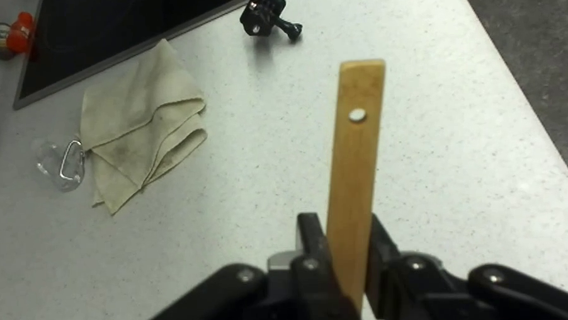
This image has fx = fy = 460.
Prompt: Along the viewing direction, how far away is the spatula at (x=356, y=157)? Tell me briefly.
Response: Measured from the camera, the spatula at (x=356, y=157) is 13.7cm away.

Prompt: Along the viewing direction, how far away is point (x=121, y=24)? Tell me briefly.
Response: Measured from the camera, point (x=121, y=24) is 63.3cm away.

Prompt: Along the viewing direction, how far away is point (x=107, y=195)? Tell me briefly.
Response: Measured from the camera, point (x=107, y=195) is 46.7cm away.

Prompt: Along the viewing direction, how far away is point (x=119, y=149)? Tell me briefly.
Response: Measured from the camera, point (x=119, y=149) is 49.1cm away.

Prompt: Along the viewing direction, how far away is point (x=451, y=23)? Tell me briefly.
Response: Measured from the camera, point (x=451, y=23) is 42.6cm away.

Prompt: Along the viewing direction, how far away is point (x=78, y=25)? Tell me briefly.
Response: Measured from the camera, point (x=78, y=25) is 67.8cm away.

